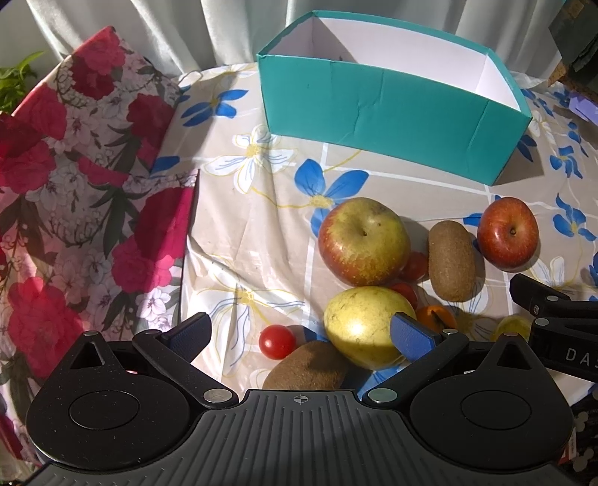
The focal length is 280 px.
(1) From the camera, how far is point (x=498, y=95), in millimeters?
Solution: 254 mm
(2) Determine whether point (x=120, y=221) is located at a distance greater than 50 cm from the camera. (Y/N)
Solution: N
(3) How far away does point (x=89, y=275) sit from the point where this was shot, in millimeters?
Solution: 232 mm
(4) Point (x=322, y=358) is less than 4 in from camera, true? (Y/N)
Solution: N
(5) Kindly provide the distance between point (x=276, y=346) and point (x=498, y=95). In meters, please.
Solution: 0.389 m
